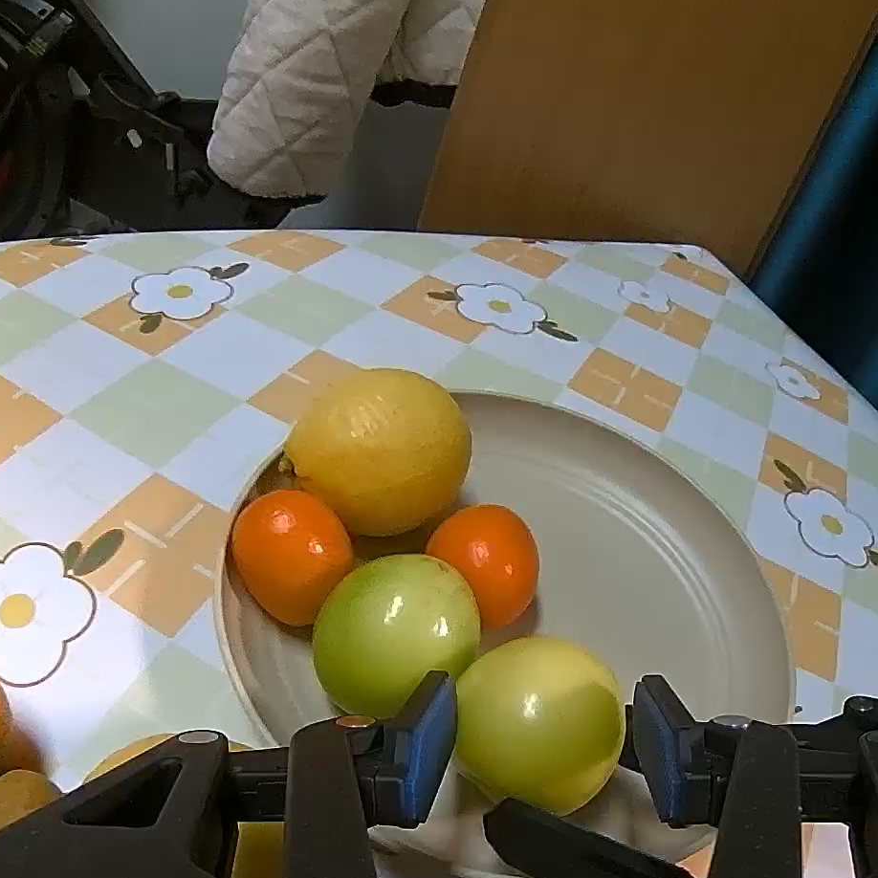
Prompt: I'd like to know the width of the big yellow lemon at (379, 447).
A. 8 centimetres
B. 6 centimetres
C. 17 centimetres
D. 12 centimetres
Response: B.

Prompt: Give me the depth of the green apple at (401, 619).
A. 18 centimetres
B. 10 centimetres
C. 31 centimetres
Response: A.

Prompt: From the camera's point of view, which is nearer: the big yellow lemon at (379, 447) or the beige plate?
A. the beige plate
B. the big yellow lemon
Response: B.

